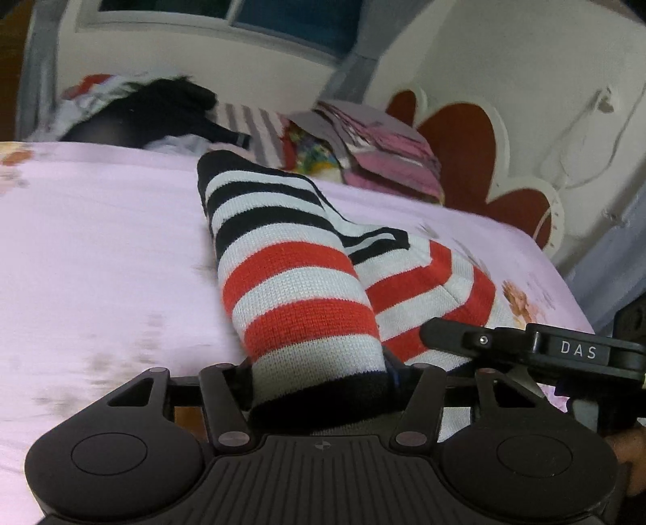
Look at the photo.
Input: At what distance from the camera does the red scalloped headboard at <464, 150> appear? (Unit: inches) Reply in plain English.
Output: That's 48.5 inches.
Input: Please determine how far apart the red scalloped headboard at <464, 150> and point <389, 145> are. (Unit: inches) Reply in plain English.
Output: Roughly 20.4 inches in a straight line.
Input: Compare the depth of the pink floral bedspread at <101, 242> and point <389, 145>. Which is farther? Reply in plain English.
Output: That's point <389, 145>.
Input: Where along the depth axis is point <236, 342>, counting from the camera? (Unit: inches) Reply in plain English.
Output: Somewhere near 10.4 inches.
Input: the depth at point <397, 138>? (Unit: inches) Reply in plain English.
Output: I'd estimate 40.3 inches.
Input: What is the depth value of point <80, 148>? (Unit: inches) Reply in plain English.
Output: About 12.5 inches from the camera.
